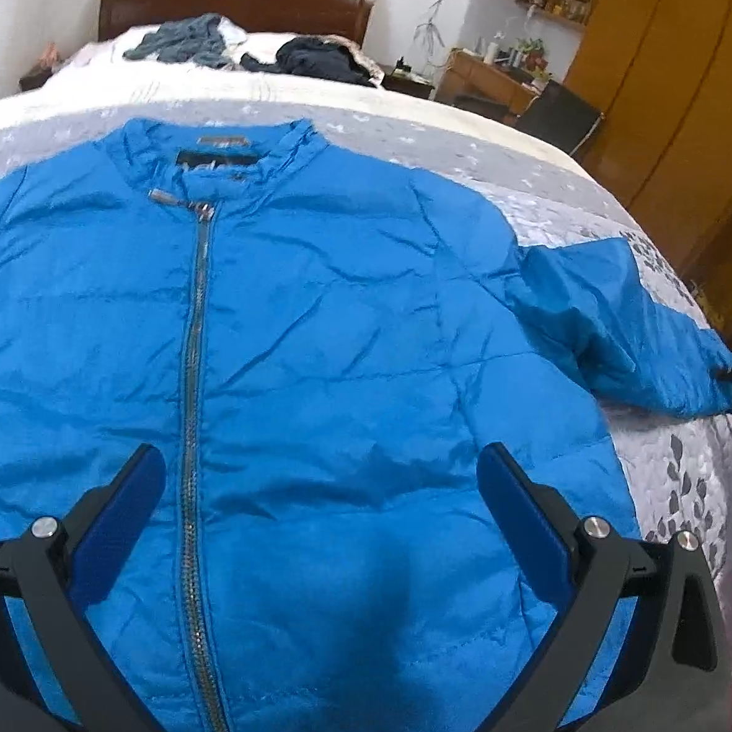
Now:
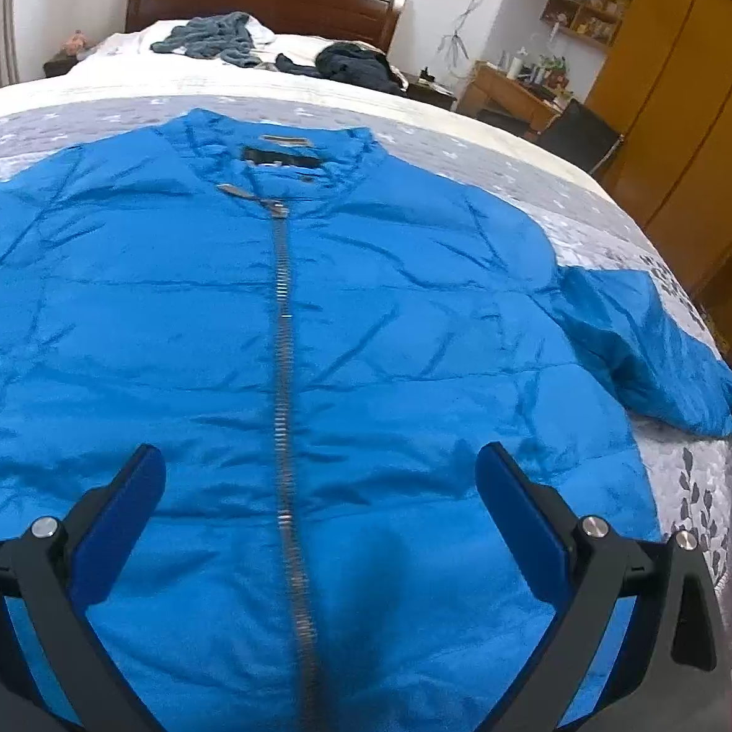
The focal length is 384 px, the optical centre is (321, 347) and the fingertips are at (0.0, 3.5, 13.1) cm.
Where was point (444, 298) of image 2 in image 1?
[376, 291]
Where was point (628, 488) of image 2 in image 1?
[594, 489]
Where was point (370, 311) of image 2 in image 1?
[288, 310]
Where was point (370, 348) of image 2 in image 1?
[284, 350]
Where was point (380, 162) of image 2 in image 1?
[319, 153]
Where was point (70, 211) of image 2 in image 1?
[12, 233]
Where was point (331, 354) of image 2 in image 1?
[240, 358]
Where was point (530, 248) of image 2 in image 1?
[482, 230]
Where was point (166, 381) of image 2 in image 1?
[81, 393]
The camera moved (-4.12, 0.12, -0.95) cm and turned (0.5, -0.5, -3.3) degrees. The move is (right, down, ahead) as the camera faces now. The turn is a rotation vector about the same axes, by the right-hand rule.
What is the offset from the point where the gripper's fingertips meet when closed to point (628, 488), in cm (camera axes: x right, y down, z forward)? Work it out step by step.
Match in image 1: (594, 489)
Lens distortion: too large to triangulate
Estimated depth: about 16.4 cm
Right of the camera: about 18.5 cm
Down from the camera: about 8.5 cm
Offset = (right, down, depth) - fingertips = (18.5, 8.5, 16.4) - (0.0, 3.5, 13.1) = (18.5, 5.0, 3.3) cm
Between the fingers? no
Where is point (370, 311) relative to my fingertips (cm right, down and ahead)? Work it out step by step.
Match in image 1: (288, 310)
Lens distortion: small
With the camera's turn undone = (288, 310) rotated by (-0.5, 0.5, 3.3) degrees = (293, 312)
Parallax in x = 293 - 370 = -77 px
Pixels from centre = 293 - 321 = -28 px
Depth = (focal length * move right - pixels from centre * move ahead) / parallax = (384 * (-4.12) - (-28) * (-0.95)) / (-77) = (-1582.08 - 26.6) / (-77) = -1608.68 / (-77) = 20.9 cm
Right of the camera = (x - centre x) * depth / focal length = (370 - 321) * 20.9 / 384 = 2.7 cm
Down from the camera = (y - centre y) * depth / focal length = (311 - 347) * 20.9 / 384 = -2.0 cm
Offset = (right, down, depth) - fingertips = (2.7, -2.0, 20.9) - (0.0, 3.5, 13.1) = (2.7, -5.5, 7.8) cm
Between the fingers? no
